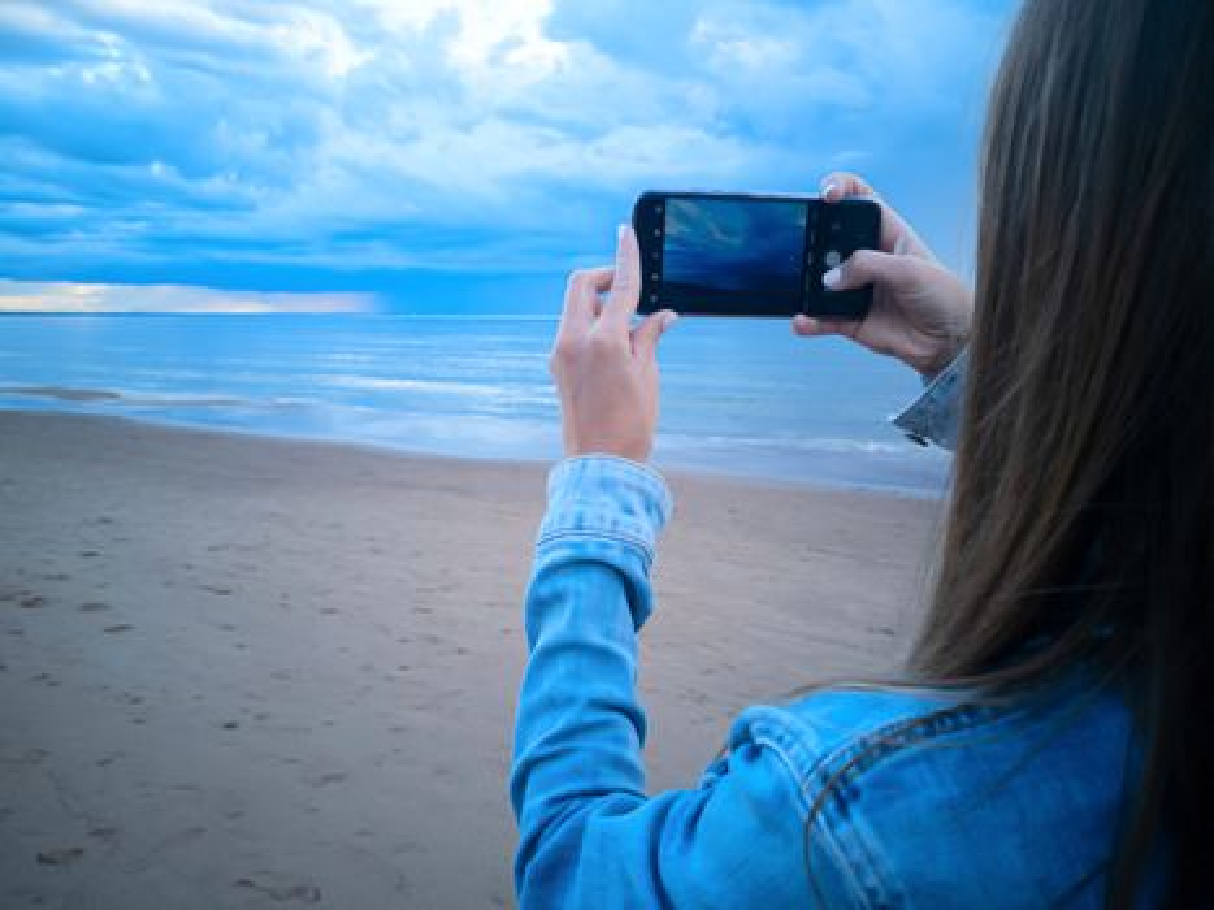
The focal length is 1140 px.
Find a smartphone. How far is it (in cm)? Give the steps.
Location: (749, 253)
Endpoints: (640, 250), (872, 248)
Size in the image = √((872 − 640)² + (250 − 248)²) = 232 px
Physical size ≈ 14.3 cm
Distance from the camera = focal length × physical size / size in the image = 1140 × 14.3 / 232 = 70.3 cm
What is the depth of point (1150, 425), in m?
0.40
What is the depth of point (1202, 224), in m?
0.39
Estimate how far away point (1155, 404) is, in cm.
39.3
